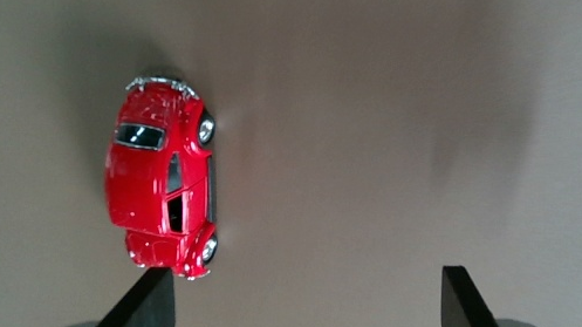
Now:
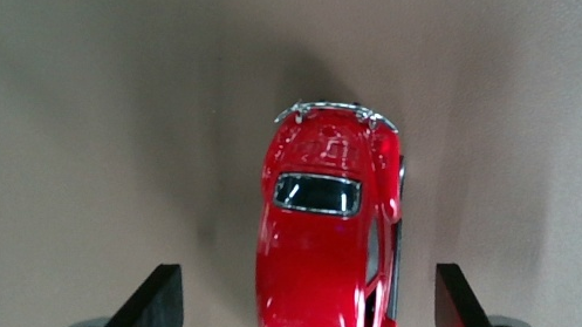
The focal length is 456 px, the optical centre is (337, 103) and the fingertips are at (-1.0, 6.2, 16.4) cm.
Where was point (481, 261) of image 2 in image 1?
[265, 182]
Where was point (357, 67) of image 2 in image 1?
[181, 52]
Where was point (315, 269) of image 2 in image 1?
[139, 180]
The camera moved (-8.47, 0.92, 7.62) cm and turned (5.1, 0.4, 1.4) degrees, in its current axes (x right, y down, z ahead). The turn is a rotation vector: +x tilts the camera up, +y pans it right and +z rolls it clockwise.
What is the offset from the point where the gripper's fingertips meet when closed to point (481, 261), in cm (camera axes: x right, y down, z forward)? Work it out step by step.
Same point in image 1: (265, 182)
Lens distortion: small
With the camera's turn undone = (265, 182) rotated by (-5.1, -0.4, -1.4) degrees = (263, 227)
Disparity in x = 263 - 481 = -218 px
Pixels from centre = 263 - 337 = -74 px
Depth = (focal length × move right - pixels from centre × move ahead) / disparity = (456 × (-8.47) - (-74) × 7.62) / (-218) = (-3862.32 - (-563.88)) / (-218) = -3298.44 / (-218) = 15.1 cm
Right of the camera = (x - centre x) × depth / focal length = (481 - 337) × 15.1 / 456 = 4.8 cm
Down from the camera = (y - centre y) × depth / focal length = (261 - 103) × 15.1 / 456 = 5.2 cm
From the fingertips = (right, down, depth) - fingertips = (4.8, 5.2, 15.1) - (-1.0, 6.2, 16.4) = (5.8, -1.0, -1.3) cm
Would the fingertips close on that exact spot? no
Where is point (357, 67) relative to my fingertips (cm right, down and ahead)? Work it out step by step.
Same point in image 1: (181, 52)
Lens distortion: small
With the camera's turn undone = (181, 52) rotated by (-5.1, -0.4, -1.4) degrees = (178, 97)
Disparity in x = 178 - 357 = -179 px
Pixels from centre = 178 - 337 = -159 px
Depth = (focal length × move right - pixels from centre × move ahead) / disparity = (456 × (-8.47) - (-159) × 7.62) / (-179) = (-3862.32 - (-1211.58)) / (-179) = -2650.74 / (-179) = 14.8 cm
Right of the camera = (x - centre x) × depth / focal length = (357 - 337) × 14.8 / 456 = 0.6 cm
Down from the camera = (y - centre y) × depth / focal length = (67 - 103) × 14.8 / 456 = -1.2 cm
From the fingertips = (right, down, depth) - fingertips = (0.6, -1.2, 14.8) - (-1.0, 6.2, 16.4) = (1.6, -7.4, -1.6) cm
Would the fingertips close on that exact spot? no
